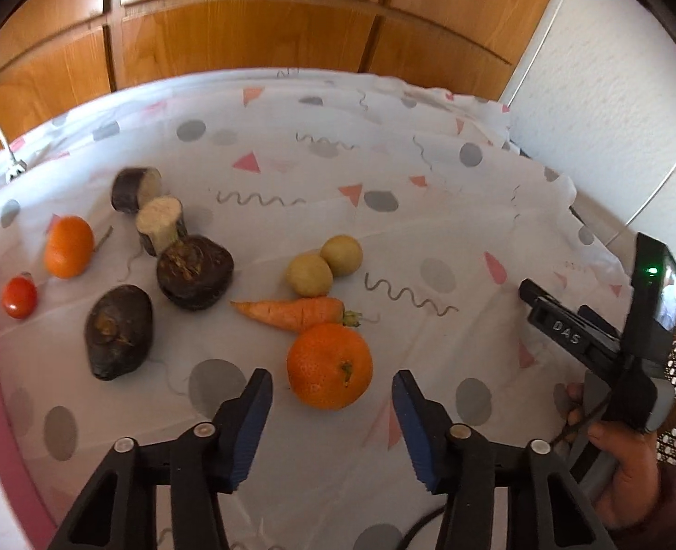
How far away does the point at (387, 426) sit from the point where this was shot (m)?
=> 0.125 m.
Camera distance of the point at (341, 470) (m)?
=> 0.108 m.
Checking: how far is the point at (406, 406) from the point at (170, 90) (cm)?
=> 40.1 cm.
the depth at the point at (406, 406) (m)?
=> 0.088 m.
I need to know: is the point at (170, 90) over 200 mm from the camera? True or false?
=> True.
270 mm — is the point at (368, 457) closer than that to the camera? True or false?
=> True.
